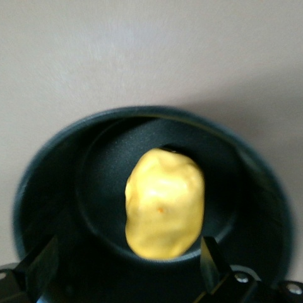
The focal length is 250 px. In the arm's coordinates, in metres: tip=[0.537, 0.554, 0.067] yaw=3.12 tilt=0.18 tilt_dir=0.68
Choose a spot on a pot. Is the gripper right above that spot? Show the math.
Pot: at (101, 183)
Where the gripper would land: (137, 221)
Gap right in the picture: about -0.040 m
Gap up in the picture: about 0.015 m
Picture right, in the arm's axes = (cos(yaw), sin(yaw)) = (cos(3.12), sin(3.12)) = (-1.000, 0.022)
Picture up, in the arm's axes = (-sin(yaw), cos(yaw)) = (-0.022, -1.000)
Move = gap right * picture right + gap up * picture up = -0.040 * (-1.000, 0.022) + 0.015 * (-0.022, -1.000) = (0.040, -0.016) m
Goal = tip + move = (0.537, 0.554) + (0.040, -0.016) = (0.577, 0.538) m
Length of the move = sqrt(0.040^2 + (-0.016)^2) = 0.043 m
Lined up (within 0.02 m)? 0.043 >= 0.02, so no
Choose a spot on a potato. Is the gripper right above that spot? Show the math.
Potato: at (165, 203)
Where the gripper would land: (137, 221)
Gap right in the picture: about 0.021 m
Gap up in the picture: about 0.016 m
Picture right, in the arm's axes = (cos(yaw), sin(yaw)) = (cos(3.12), sin(3.12)) = (-1.000, 0.022)
Picture up, in the arm's axes = (-sin(yaw), cos(yaw)) = (-0.022, -1.000)
Move = gap right * picture right + gap up * picture up = 0.021 * (-1.000, 0.022) + 0.016 * (-0.022, -1.000) = (-0.021, -0.016) m
Goal = tip + move = (0.537, 0.554) + (-0.021, -0.016) = (0.516, 0.538) m
Length of the move = sqrt((-0.021)^2 + (-0.016)^2) = 0.026 m
Lined up (within 0.02 m)? 0.026 >= 0.02, so no
